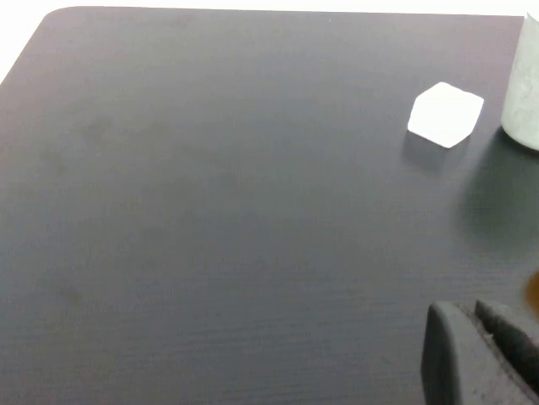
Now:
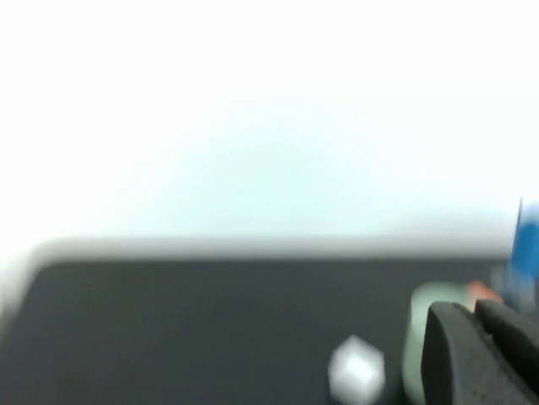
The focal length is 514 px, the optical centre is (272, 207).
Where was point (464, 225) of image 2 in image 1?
out of view
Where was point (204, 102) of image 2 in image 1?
out of view
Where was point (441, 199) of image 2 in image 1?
out of view
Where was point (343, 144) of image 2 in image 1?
out of view
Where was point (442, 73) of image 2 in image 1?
out of view
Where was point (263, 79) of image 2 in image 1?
out of view
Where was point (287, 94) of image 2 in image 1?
out of view
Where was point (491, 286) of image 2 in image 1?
out of view
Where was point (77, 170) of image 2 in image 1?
out of view
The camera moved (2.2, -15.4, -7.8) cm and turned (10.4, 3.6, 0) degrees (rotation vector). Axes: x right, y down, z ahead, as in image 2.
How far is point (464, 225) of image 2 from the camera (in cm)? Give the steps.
Same point in image 1: out of view, so can't triangulate
Depth by eye ≈ 72.9 cm
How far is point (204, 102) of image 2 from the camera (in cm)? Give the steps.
Same point in image 1: out of view, so can't triangulate
Depth by eye ≈ 57.4 cm
